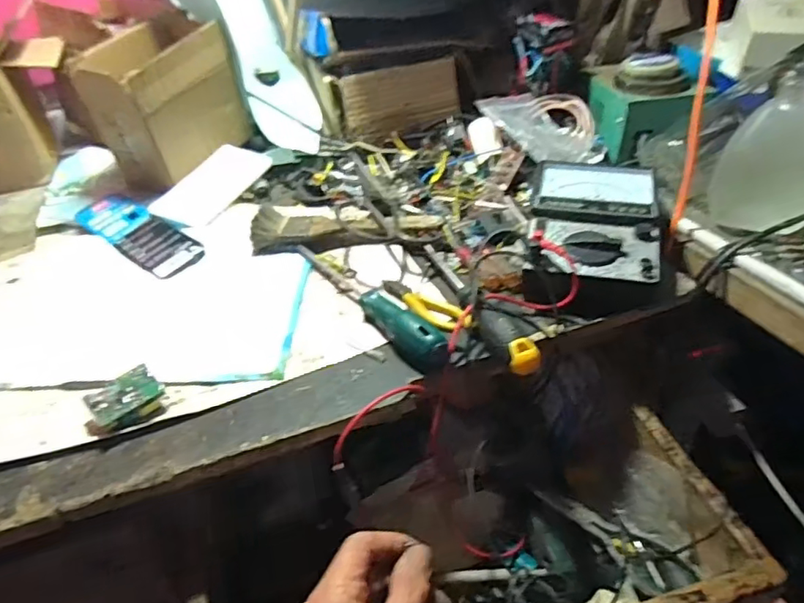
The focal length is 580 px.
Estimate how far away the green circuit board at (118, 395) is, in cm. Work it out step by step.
Endpoints: (85, 426), (163, 385)
Real size ~ 6.5 cm
Size in the image = sqrt((163 - 85)**2 + (426 - 385)**2) = 88 px
Distance = focal length * real size / size in the image = 580 * 6.5 / 88 = 42.8 cm
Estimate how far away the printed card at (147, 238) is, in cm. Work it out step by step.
Endpoints: (94, 203), (190, 266)
Real size ~ 12.1 cm
Size in the image = sqrt((190 - 94)**2 + (266 - 203)**2) = 115 px
Distance = focal length * real size / size in the image = 580 * 12.1 / 115 = 61.0 cm
